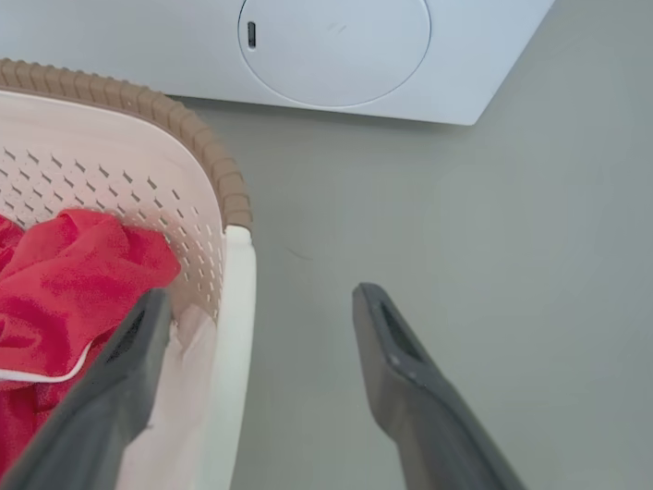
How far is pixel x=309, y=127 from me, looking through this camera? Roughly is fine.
359mm
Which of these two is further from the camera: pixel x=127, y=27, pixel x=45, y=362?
pixel x=127, y=27
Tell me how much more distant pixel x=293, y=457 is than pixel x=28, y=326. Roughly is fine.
93mm
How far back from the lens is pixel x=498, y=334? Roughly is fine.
304mm
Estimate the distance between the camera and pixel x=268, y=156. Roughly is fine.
342mm
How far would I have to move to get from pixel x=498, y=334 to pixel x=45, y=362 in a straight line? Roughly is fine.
258mm
